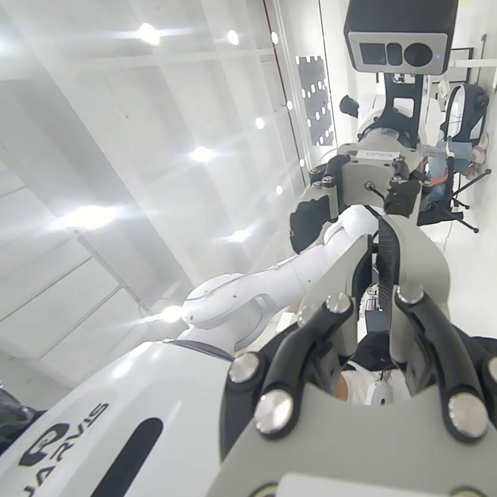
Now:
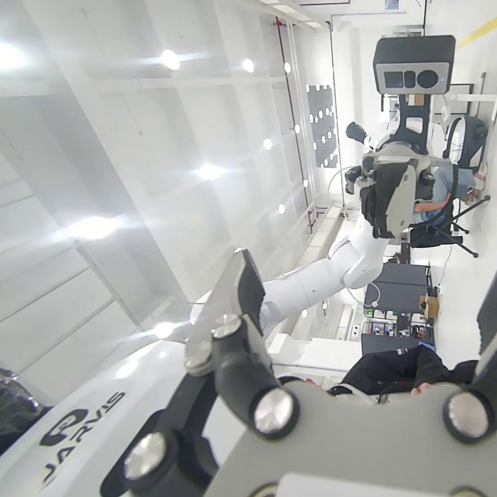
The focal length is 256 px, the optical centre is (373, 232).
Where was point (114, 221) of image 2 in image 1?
[111, 211]
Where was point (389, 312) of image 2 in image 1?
hidden
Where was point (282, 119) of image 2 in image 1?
[273, 96]
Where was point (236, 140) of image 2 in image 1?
[227, 120]
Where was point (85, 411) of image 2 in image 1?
[66, 426]
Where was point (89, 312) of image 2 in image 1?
[98, 300]
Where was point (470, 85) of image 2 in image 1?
[469, 50]
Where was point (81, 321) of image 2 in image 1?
[90, 309]
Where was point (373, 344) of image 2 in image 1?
[376, 321]
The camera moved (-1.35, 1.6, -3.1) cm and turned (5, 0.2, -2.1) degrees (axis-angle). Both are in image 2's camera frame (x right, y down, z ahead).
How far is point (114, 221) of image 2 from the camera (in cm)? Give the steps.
Same point in image 1: (111, 211)
Lens distortion: small
With the camera's turn undone = (111, 211) rotated by (-5, -0.2, 2.1) degrees = (111, 224)
Disparity in x = 111 − 114 = -3 px, too small to triangulate
Depth by eye ≈ 316.3 cm
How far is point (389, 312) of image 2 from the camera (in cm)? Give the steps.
Same point in image 1: hidden, so can't triangulate
Depth by eye ≈ 490.5 cm
